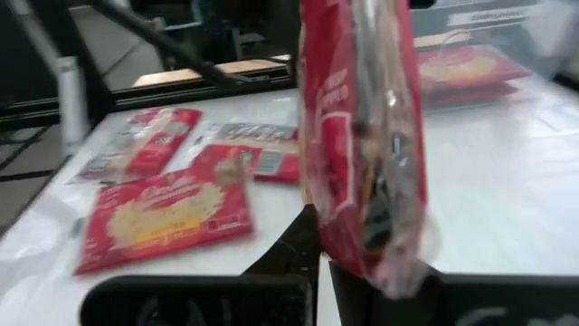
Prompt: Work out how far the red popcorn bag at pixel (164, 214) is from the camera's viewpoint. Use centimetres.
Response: 27.8 centimetres.

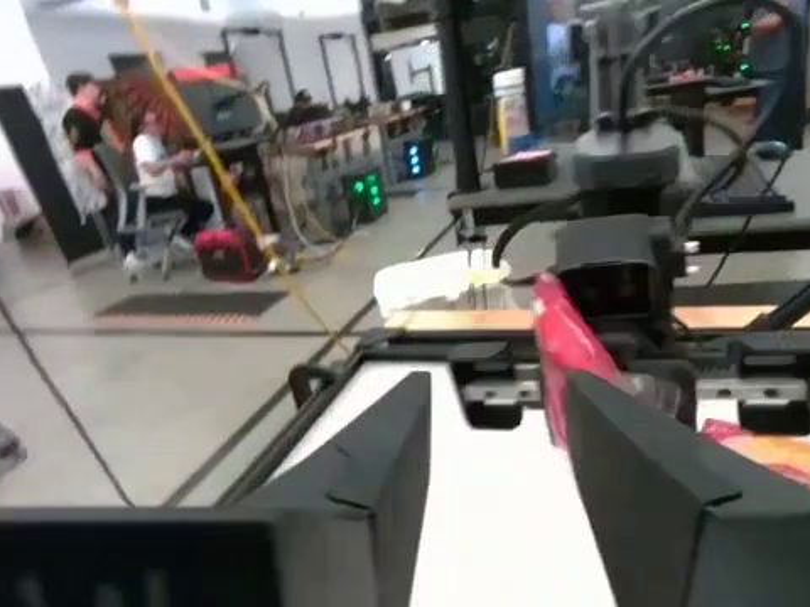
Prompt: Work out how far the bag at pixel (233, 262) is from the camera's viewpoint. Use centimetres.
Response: 418.5 centimetres.

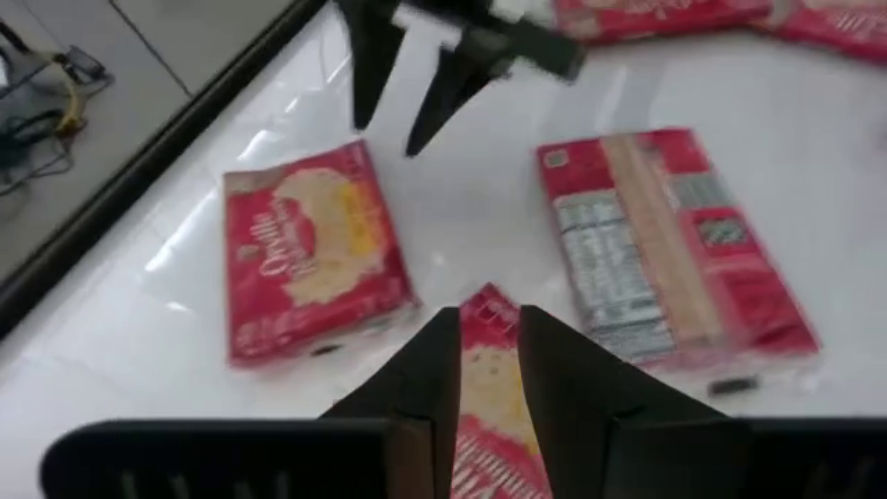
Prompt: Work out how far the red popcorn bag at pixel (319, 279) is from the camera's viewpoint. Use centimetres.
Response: 26.8 centimetres.

